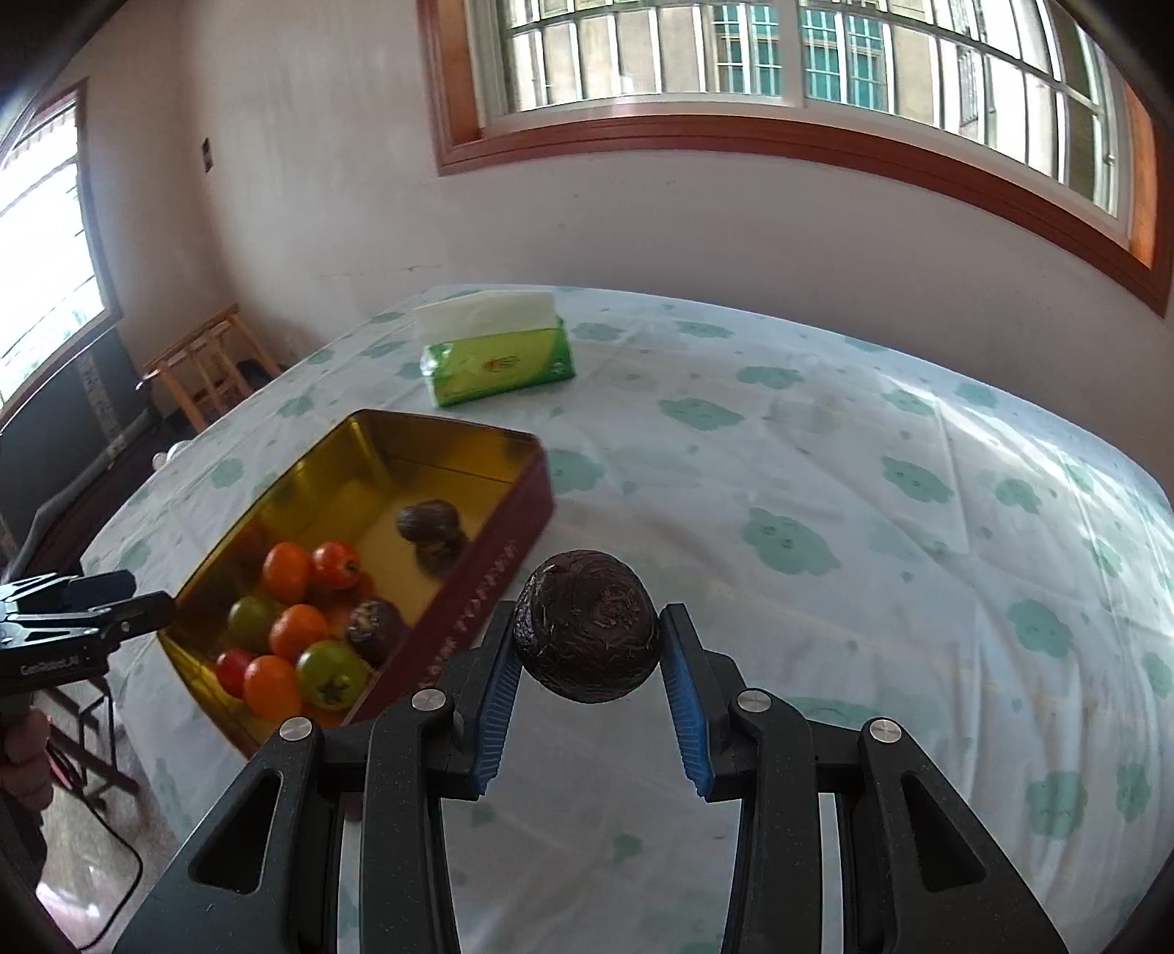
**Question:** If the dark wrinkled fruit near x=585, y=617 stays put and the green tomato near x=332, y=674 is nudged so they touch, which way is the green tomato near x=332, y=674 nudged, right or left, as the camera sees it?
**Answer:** Right

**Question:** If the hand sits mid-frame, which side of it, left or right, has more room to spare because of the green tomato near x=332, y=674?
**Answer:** Right

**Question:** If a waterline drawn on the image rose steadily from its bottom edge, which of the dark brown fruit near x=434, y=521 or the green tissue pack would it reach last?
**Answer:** The green tissue pack

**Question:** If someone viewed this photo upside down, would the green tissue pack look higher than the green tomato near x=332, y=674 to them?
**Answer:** No

